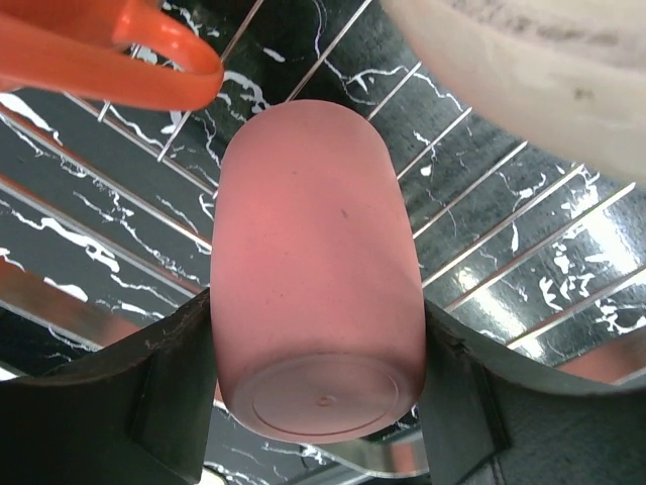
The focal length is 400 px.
Is it wrong to say that the orange-red mug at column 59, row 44 sits right of the pink cup from the camera's point of view?
yes
Does the orange-red mug appear somewhere other than left of the photo's centre?
no
